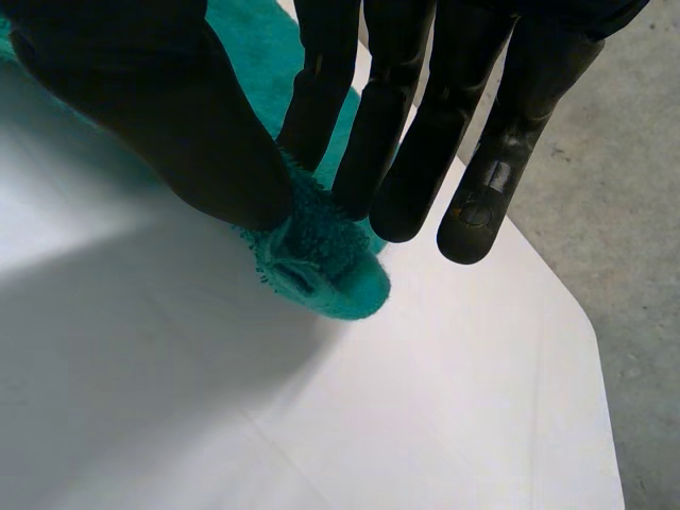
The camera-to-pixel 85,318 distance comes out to 15.2 centimeters.
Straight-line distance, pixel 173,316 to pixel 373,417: 11.6 centimeters.
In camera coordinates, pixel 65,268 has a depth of 15.5 centimeters.
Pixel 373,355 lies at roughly 24.7 centimeters from the camera.
